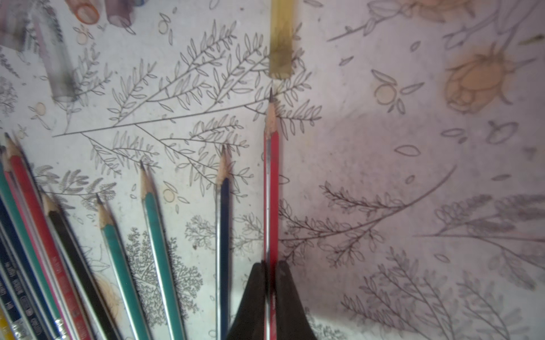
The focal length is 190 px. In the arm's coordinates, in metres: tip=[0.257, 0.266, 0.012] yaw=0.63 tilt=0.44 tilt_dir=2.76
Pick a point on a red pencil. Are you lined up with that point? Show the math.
Red pencil: pixel (71, 298)
Going straight down, the gripper lands at: (272, 270)
Offset right in the image ≈ -0.144 m
Offset up in the image ≈ -0.040 m
Image right, in the arm's axes = (cos(yaw), sin(yaw)) = (cos(0.63), sin(0.63)) = (0.808, 0.589)
Image up, in the arm's axes = (-sin(yaw), cos(yaw)) = (-0.589, 0.808)
Move = offset right * image right + offset up * image up = -0.144 * (0.808, 0.589) + (-0.040) * (-0.589, 0.808) = (-0.093, -0.117) m
New position = tip + move = (0.257, 0.266) + (-0.093, -0.117) = (0.164, 0.149) m
Length of the move = sqrt((-0.093)^2 + (-0.117)^2) = 0.149 m
Lined up (within 0.02 m)? 0.149 >= 0.02, so no
